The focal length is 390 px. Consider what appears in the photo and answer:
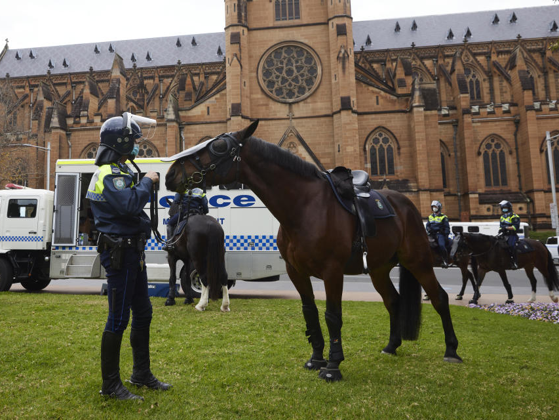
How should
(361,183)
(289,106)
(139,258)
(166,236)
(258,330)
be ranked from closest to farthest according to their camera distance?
(139,258) → (361,183) → (258,330) → (166,236) → (289,106)

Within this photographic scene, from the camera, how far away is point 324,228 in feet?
11.9

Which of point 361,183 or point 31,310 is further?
point 31,310

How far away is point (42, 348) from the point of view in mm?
4453

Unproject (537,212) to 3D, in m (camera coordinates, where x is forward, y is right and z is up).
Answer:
(31.07, 20.01, -0.23)

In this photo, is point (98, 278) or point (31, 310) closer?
point (31, 310)

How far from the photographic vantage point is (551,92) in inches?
1541

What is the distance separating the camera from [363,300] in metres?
9.34

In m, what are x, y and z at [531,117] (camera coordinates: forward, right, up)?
(32.51, 20.42, 7.48)

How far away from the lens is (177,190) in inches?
130

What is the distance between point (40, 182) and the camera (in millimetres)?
34326

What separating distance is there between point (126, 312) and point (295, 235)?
1.59 m

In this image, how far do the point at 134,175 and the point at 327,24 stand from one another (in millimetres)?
28857

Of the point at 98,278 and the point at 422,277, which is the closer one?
the point at 422,277

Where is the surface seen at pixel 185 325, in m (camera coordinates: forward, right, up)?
(6.04, -1.45, -1.79)

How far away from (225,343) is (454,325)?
12.6 ft

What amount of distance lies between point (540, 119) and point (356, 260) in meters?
37.1

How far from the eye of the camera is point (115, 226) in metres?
3.09

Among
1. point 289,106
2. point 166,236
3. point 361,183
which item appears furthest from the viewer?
point 289,106

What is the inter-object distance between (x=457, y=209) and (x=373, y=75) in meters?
13.0

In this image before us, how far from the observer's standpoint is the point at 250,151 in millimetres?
3635

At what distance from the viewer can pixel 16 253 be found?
36.1 ft

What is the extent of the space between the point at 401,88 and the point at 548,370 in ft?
99.8
